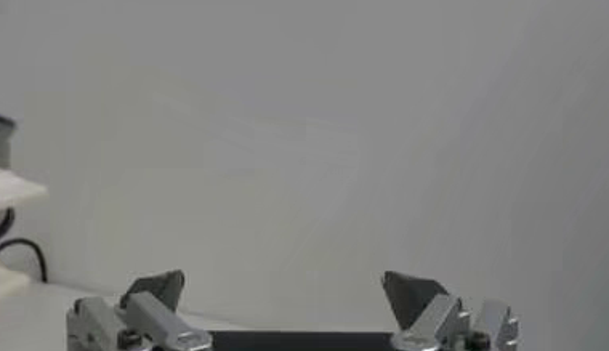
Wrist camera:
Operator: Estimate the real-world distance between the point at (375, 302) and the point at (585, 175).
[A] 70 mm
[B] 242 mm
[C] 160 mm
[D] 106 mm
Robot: B
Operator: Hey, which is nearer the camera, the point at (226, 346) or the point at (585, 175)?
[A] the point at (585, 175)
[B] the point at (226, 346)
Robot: B
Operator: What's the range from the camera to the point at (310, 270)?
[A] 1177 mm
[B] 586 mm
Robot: B
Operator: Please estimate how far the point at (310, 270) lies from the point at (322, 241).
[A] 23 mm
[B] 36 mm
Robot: B
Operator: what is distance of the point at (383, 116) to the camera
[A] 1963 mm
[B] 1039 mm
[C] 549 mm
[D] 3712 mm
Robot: C
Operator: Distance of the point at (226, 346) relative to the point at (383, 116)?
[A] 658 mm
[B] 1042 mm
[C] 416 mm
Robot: C
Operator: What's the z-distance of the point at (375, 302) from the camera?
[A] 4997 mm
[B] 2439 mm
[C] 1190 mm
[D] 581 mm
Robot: D
